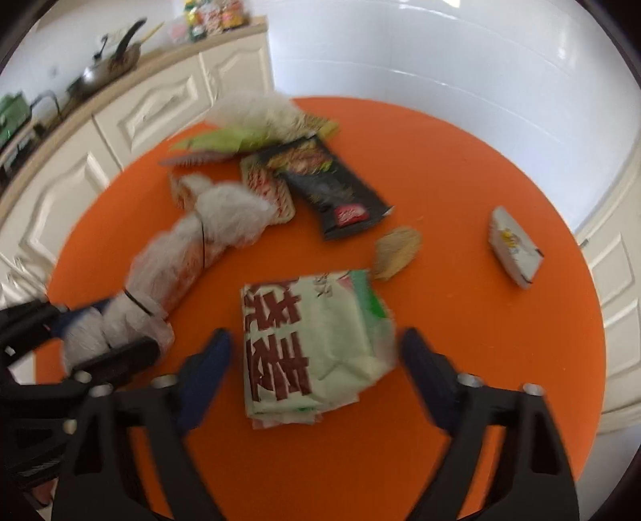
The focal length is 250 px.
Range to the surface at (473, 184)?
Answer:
Approx. 19.5 centimetres
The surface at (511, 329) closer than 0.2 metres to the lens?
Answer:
Yes
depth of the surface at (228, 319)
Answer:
Approx. 13.8 centimetres
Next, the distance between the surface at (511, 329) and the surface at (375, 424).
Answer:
Approx. 11.3 centimetres
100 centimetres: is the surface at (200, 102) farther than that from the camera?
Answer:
No
